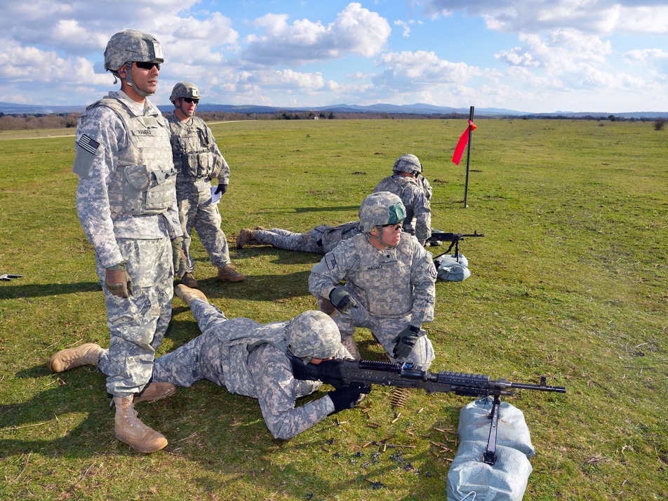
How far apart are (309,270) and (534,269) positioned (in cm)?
434

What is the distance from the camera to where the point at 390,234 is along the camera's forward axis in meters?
5.42

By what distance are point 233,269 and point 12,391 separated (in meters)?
3.96

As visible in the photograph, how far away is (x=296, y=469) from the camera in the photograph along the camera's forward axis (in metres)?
4.14

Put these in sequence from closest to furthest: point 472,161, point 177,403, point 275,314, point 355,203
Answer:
point 177,403, point 275,314, point 355,203, point 472,161

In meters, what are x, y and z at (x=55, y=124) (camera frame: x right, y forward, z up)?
(-46.00, 78.52, 20.82)

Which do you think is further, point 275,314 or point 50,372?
point 275,314

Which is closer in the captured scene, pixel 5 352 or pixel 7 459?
pixel 7 459

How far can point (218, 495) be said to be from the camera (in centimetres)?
386

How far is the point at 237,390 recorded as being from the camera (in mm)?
4821

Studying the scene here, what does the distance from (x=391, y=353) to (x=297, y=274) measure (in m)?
3.56

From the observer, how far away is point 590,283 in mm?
8586

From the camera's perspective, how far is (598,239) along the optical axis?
11246 mm

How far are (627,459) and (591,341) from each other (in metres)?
2.43

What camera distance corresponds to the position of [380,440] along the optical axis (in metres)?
4.53

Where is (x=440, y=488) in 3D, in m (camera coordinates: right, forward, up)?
(0.89, 4.00, -1.98)

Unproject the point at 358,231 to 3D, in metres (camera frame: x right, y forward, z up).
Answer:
(0.42, 8.17, 0.33)

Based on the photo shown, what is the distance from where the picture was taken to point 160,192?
450 centimetres

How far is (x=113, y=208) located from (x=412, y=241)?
335cm

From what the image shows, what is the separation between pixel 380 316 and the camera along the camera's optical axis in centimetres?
596

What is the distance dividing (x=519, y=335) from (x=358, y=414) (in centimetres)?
291

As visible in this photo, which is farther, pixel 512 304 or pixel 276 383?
pixel 512 304

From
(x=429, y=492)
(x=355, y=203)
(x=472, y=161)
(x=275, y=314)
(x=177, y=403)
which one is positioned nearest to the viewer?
(x=429, y=492)
